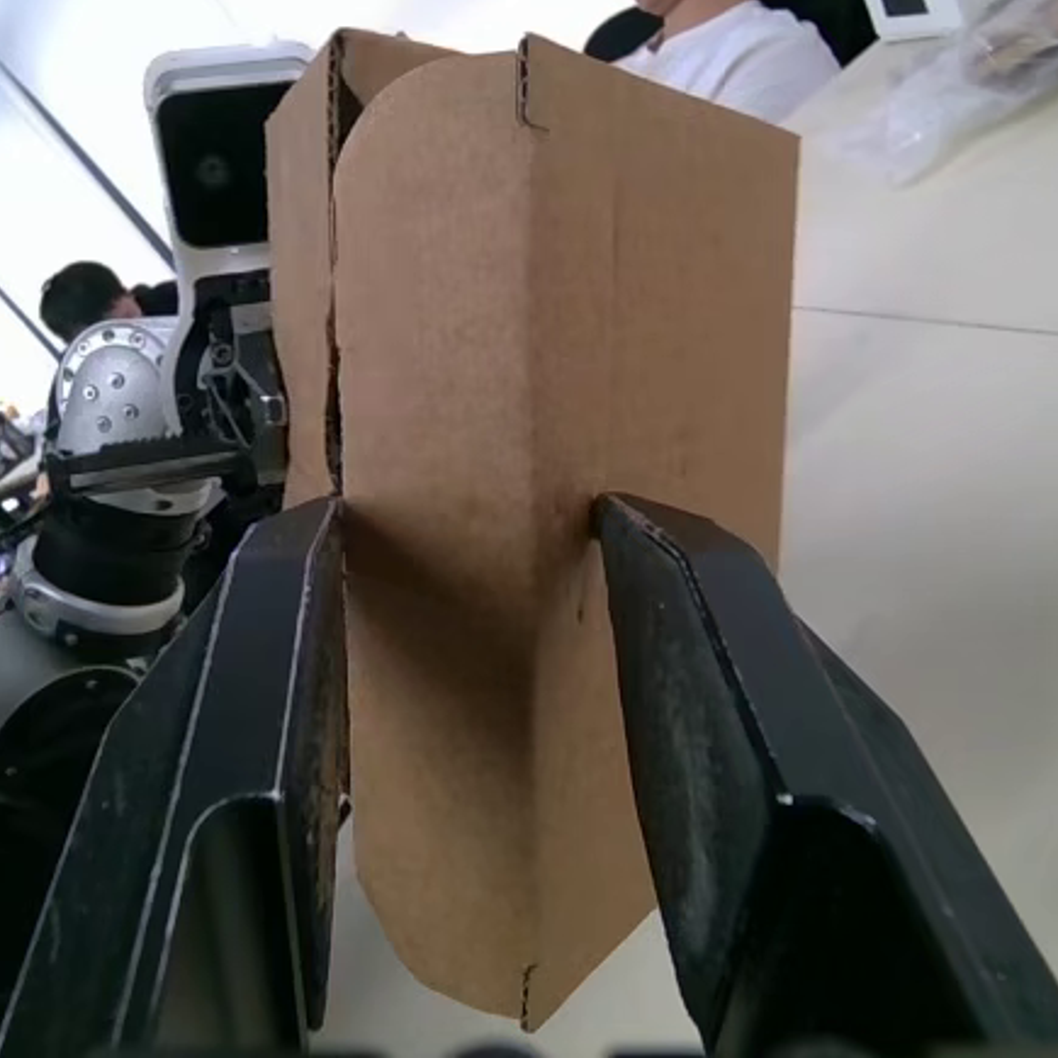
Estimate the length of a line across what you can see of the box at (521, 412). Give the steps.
Actual size ≈ 10.2 cm
Endpoints: (498, 1011), (536, 39)
Size in the image = √((536 − 498)² + (1011 − 39)²) = 973 px
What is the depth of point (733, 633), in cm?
6.8
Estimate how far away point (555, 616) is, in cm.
9.5
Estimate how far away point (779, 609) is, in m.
0.070
